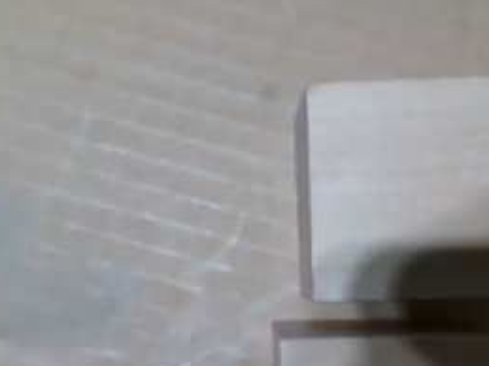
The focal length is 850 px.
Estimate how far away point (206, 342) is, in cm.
23.8
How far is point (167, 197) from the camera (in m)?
0.240
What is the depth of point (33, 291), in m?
0.240
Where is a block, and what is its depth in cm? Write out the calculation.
Pixel: (416, 146)
Opposite edges: (414, 82), (422, 299)
Apparent size = √((422 − 414)² + (299 − 82)²) = 217 px
True size ≈ 4.8 cm
Distance = focal length × true size / apparent size = 850 × 4.8 / 217 = 18.8 cm
